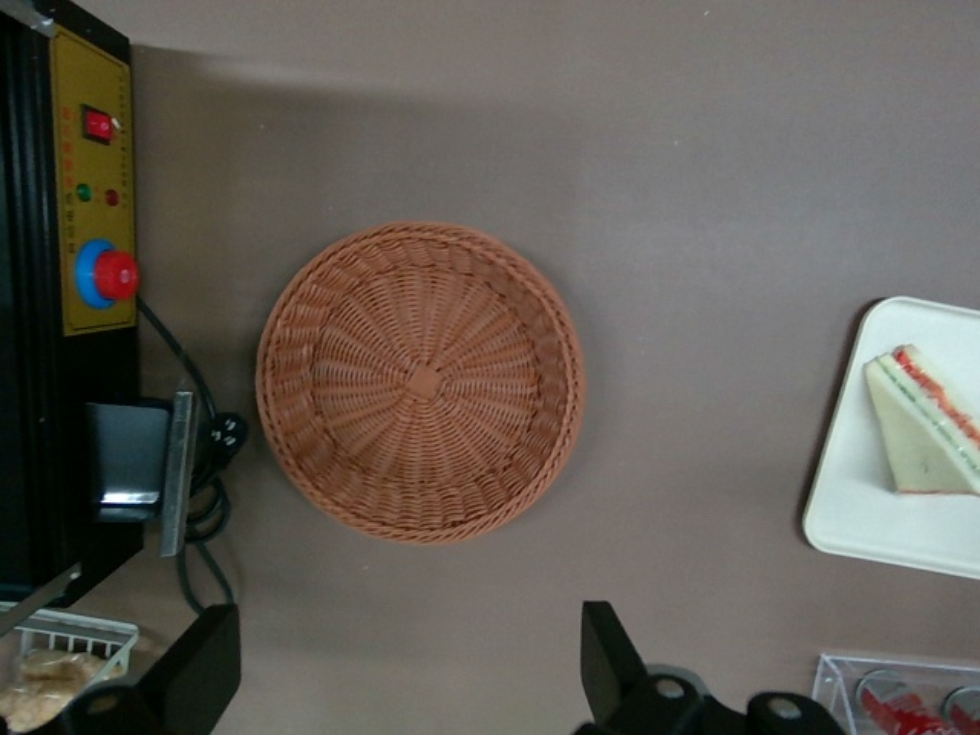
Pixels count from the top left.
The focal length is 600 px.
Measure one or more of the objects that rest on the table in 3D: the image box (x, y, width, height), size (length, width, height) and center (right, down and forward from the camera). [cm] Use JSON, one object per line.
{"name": "round wicker basket", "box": [256, 222, 329, 322], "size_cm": [27.9, 27.7, 5.6], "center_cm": [-6.1, 1.5, 54.8]}

